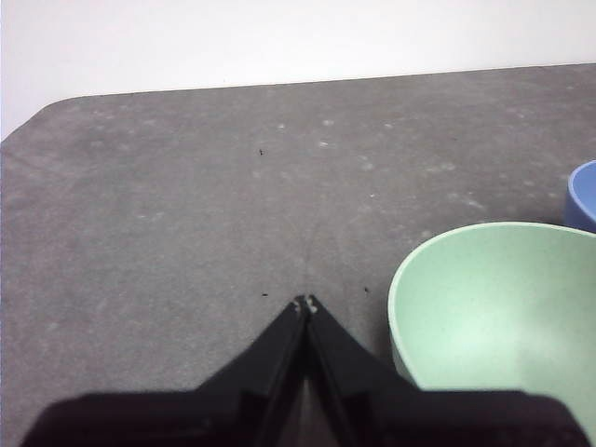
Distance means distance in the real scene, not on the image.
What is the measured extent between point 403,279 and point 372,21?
2.145 ft

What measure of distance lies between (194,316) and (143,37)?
593mm

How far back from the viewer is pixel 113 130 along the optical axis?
0.610 metres

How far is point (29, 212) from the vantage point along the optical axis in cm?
42.7

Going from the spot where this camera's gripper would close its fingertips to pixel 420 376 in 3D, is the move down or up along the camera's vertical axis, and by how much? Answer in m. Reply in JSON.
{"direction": "down", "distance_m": 0.032}

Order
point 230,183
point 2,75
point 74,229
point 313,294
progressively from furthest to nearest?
1. point 2,75
2. point 230,183
3. point 74,229
4. point 313,294

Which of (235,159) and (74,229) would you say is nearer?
(74,229)

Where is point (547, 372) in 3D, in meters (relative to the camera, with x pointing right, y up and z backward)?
(0.134, -0.083, -0.236)

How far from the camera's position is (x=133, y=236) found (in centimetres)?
38.5

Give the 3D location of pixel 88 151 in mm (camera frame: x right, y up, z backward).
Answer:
(-280, 94, -550)

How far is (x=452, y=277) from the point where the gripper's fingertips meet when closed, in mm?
140

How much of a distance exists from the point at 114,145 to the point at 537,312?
0.523m

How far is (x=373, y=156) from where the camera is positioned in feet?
1.660

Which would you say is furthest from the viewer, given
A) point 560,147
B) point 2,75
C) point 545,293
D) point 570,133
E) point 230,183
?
point 2,75

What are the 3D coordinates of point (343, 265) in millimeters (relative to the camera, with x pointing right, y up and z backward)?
(30, -34, -338)

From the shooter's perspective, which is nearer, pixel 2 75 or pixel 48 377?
pixel 48 377

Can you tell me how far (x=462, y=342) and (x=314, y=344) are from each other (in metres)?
0.179

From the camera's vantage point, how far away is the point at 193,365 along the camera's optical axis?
0.867ft

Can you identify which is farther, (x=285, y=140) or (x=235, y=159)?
(x=285, y=140)

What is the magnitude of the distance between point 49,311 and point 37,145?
0.359 metres

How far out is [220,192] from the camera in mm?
448

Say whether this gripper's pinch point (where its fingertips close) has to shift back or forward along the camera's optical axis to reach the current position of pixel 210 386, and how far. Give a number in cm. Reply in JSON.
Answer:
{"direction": "back", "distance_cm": 5.3}

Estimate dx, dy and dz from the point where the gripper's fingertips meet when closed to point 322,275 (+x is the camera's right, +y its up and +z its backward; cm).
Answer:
(1.4, -1.3, -19.7)

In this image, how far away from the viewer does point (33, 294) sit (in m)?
0.325

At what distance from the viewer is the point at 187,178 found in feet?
1.568

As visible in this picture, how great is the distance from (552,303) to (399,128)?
1.217ft

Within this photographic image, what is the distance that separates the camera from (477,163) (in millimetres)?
478
